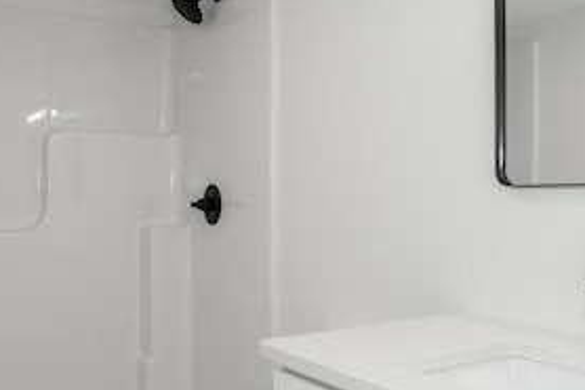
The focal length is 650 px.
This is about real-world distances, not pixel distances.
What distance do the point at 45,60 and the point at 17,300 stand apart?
102 centimetres

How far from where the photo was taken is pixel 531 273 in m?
1.43

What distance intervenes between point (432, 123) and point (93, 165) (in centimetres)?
170

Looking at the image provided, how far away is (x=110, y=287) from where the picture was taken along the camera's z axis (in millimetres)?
2869

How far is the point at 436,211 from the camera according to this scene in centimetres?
166

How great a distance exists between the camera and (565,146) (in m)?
1.37

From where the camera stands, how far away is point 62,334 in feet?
9.03

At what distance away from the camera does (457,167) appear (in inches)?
63.2

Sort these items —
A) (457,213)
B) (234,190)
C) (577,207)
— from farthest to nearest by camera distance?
(234,190)
(457,213)
(577,207)

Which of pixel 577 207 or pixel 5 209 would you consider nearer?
pixel 577 207

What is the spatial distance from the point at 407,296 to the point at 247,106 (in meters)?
1.06

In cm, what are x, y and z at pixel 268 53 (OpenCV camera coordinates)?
(-9, -50, 231)

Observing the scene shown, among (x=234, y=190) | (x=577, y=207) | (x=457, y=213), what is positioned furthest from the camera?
(x=234, y=190)

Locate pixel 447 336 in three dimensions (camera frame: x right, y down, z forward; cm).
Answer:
(32, 29, 135)

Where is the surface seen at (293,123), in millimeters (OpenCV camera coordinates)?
(3, -243, 2213)

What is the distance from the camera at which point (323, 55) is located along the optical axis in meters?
2.06

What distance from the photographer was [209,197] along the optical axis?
2.70 metres

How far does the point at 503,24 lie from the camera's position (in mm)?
1474

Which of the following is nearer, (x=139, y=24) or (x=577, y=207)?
(x=577, y=207)

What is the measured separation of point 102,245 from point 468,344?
1978 mm

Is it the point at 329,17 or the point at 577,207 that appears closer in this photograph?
the point at 577,207

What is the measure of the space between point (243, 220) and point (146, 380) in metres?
0.90

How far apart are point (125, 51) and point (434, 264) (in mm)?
1890
